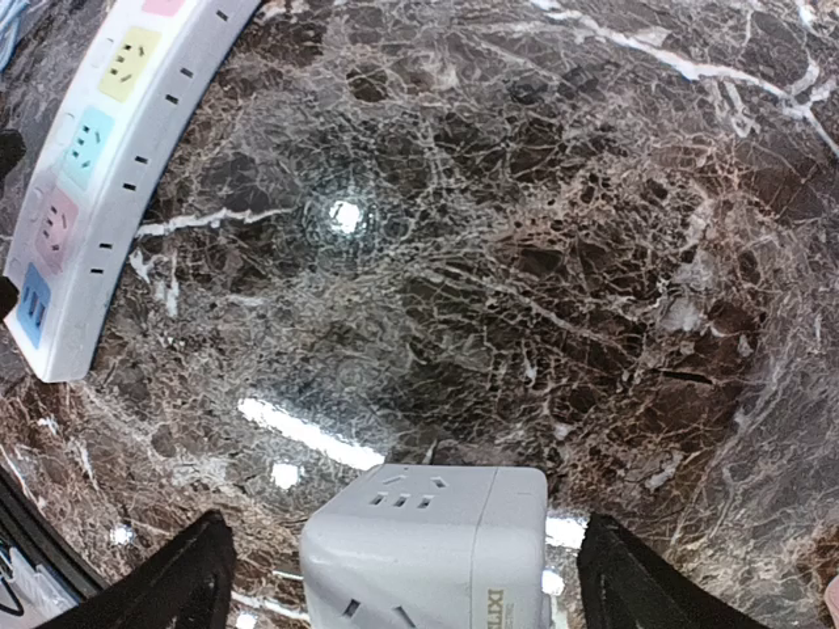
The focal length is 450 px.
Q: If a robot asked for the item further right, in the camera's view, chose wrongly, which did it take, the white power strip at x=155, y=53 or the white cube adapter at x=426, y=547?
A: the white power strip
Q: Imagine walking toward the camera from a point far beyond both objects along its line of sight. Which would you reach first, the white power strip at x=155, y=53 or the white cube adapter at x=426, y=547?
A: the white power strip
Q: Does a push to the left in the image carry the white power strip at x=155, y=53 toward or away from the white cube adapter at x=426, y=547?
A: away from
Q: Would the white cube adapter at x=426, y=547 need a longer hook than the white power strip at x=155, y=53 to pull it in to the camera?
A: no
